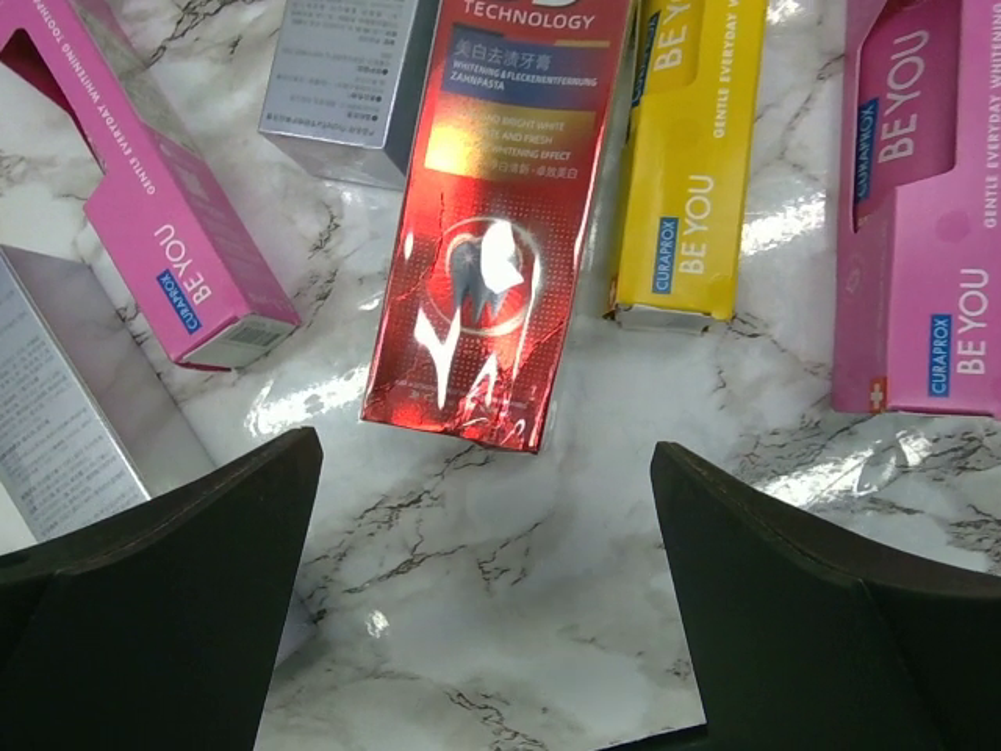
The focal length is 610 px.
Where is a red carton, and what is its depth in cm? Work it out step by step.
Position in the image: (523, 74)
Edges: (407, 191), (586, 228)
Apparent span = √((586 - 407)² + (228 - 191)²) = 183 px
True span ≈ 5.4 cm
Depth = focal length × true span / apparent span = 610 × 5.4 / 183 = 18.0 cm
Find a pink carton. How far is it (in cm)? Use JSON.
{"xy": [216, 309], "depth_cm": 19.0}
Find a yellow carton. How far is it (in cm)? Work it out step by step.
Position in the image: (699, 50)
Edges: (626, 155), (747, 168)
Apparent span = √((747 - 626)² + (168 - 155)²) = 122 px
True span ≈ 3.4 cm
Depth = focal length × true span / apparent span = 610 × 3.4 / 122 = 17.0 cm
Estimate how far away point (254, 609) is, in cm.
11.7
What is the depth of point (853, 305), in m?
0.188
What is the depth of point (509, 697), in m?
0.213
